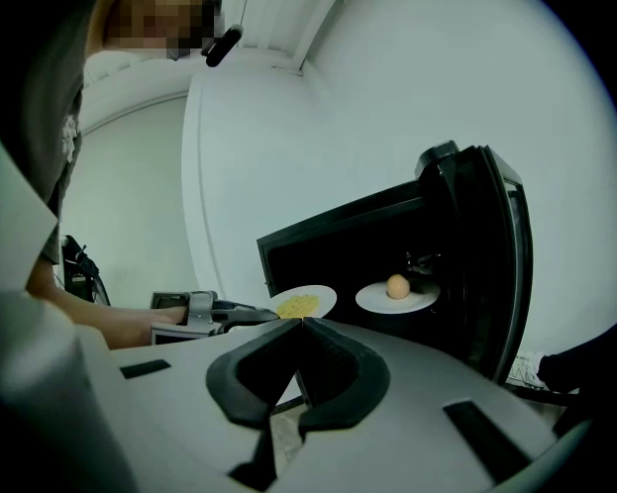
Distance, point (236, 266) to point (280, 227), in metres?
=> About 0.286 metres
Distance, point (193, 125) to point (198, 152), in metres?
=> About 0.230 metres
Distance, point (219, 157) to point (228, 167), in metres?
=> About 0.082 metres
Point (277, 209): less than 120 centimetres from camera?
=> Yes
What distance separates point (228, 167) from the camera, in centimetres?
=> About 66.4 centimetres
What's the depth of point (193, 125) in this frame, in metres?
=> About 0.591 metres
